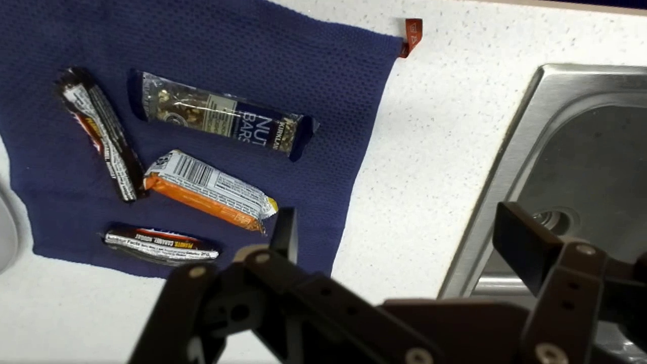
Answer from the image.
Operator: How far from the camera would you say the dark blue cloth @ (323, 86) is in inches? Just the number.
Robot: 12.6
Operator: camera to pixel (345, 164) distance pls
Answer in inches. Just the number.
Robot: 14.5
Operator: For this image, determine the depth of pixel (203, 131). Answer in inches. Just the number.
Robot: 13.4
Operator: Depth comparison between pixel (111, 141) and pixel (80, 202): which is farther?
Robot: pixel (80, 202)
